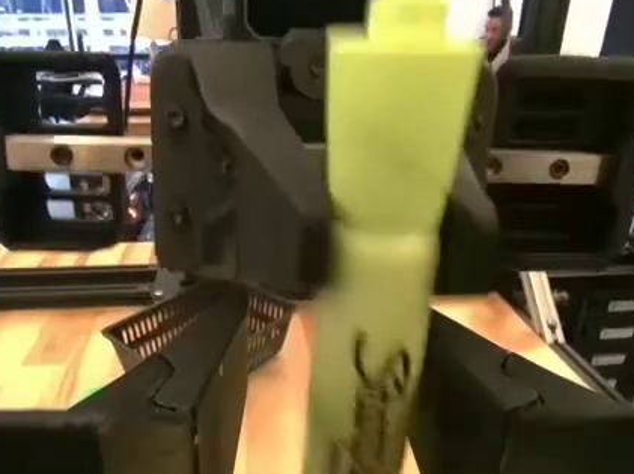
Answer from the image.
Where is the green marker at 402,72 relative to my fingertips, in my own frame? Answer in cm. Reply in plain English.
Your fingertips get to the green marker at 402,72 if you move the hand 0.4 cm to the right, 5.3 cm up and 4.0 cm back.

